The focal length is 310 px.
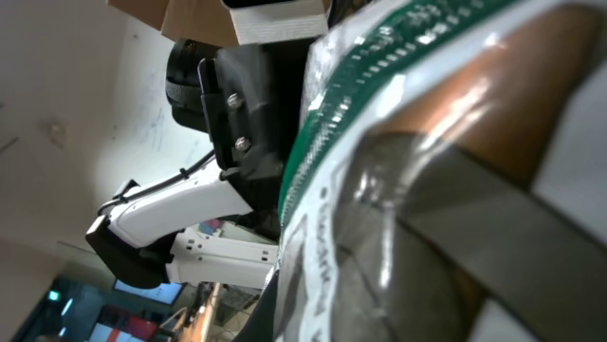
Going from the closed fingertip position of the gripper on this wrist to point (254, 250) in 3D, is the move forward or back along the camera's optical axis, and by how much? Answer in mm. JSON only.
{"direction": "forward", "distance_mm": 341}

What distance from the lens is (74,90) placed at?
2.303m

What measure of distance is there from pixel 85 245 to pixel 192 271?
312.7 centimetres

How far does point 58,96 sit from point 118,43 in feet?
2.137

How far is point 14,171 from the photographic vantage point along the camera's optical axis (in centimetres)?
250.7

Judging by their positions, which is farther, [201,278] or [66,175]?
[66,175]

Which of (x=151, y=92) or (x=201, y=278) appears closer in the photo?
(x=201, y=278)

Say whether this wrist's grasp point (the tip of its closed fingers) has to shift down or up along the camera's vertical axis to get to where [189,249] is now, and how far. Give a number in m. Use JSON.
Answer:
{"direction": "down", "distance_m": 0.072}

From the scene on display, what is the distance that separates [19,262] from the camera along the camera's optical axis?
2.810 meters

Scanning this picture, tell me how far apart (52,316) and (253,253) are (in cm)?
343.9

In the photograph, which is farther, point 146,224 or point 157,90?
point 157,90

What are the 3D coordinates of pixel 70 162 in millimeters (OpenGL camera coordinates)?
(-1903, 59, -2521)

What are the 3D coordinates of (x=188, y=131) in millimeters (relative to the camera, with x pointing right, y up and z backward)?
(-908, 310, -2481)

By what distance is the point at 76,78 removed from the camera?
226.5 centimetres

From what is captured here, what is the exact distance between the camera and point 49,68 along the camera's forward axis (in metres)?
2.230

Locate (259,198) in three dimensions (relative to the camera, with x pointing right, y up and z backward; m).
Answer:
(-0.039, -0.026, -0.291)

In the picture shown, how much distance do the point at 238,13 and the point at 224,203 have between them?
0.628ft

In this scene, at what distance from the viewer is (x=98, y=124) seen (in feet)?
7.938

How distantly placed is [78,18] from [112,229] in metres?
2.451

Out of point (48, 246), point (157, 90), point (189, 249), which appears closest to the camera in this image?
point (189, 249)

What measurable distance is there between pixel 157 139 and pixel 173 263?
2363 mm

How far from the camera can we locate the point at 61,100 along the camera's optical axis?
7.621ft

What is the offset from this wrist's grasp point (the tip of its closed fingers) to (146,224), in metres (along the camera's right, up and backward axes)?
(-0.176, -0.027, -0.255)

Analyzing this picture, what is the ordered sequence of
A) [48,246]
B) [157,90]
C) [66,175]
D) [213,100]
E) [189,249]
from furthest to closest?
[48,246] > [66,175] > [157,90] > [189,249] > [213,100]

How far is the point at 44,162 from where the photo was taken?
250.1cm

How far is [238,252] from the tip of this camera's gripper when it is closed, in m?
0.351

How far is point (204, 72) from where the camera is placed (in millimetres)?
172
